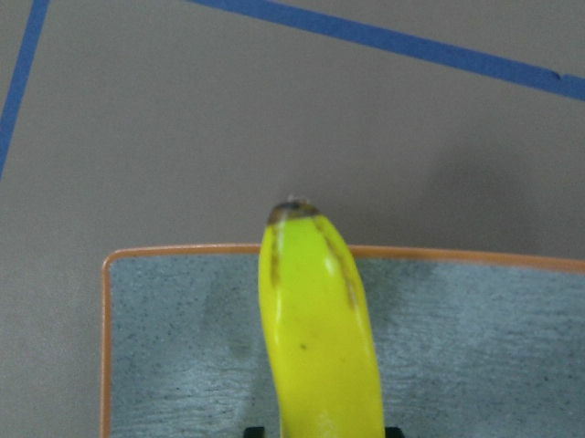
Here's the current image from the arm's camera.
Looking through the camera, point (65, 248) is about 237 mm away.
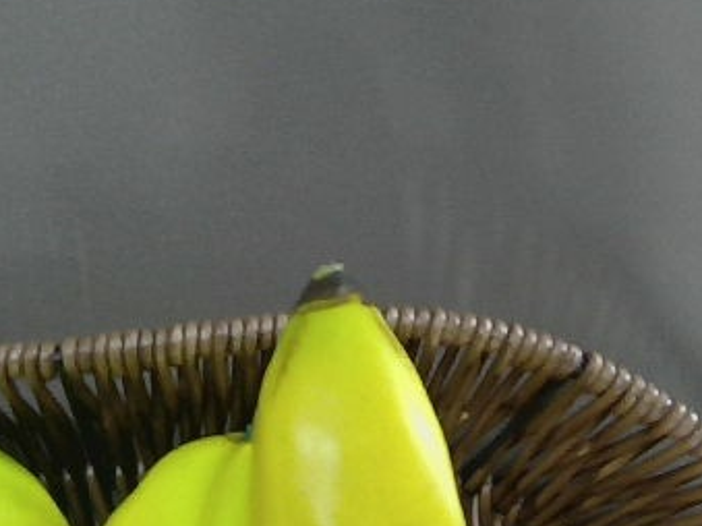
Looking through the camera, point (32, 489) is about 189 mm away.
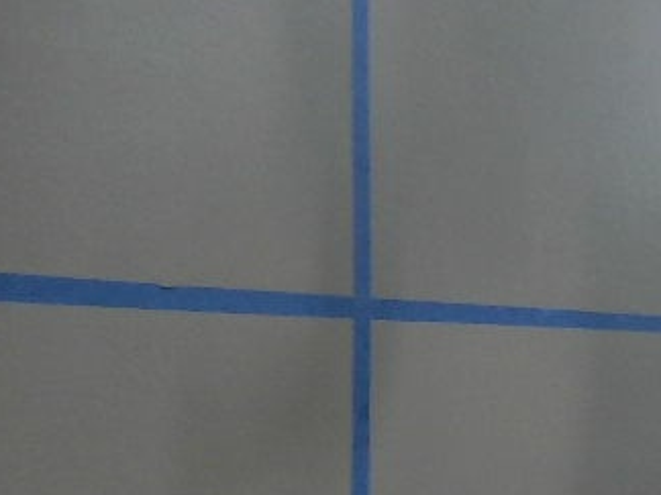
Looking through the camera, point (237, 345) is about 390 mm away.
